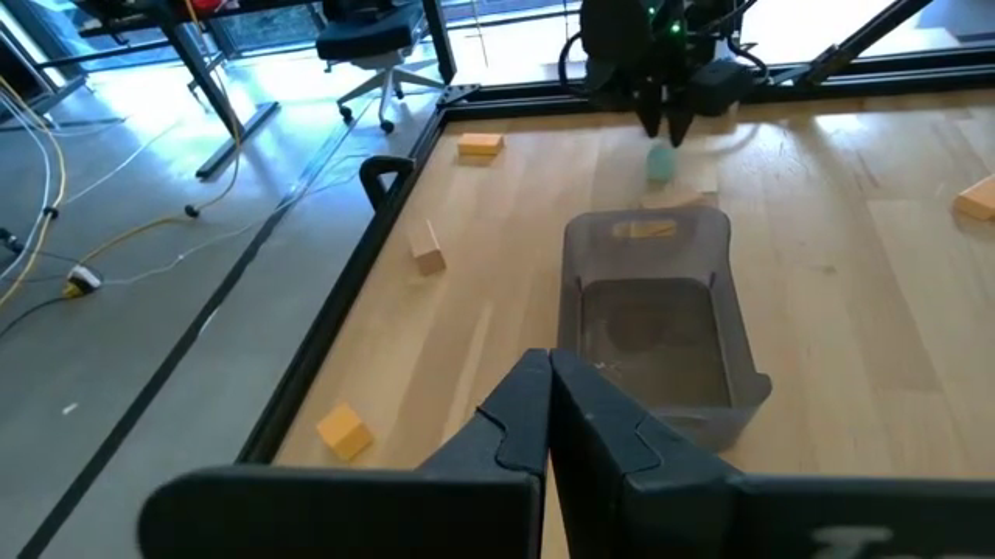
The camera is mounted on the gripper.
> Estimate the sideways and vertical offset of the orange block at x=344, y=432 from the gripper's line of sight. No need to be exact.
142 millimetres left, 202 millimetres down
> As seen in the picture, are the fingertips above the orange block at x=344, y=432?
yes
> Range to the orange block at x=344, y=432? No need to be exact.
roughly 416 millimetres
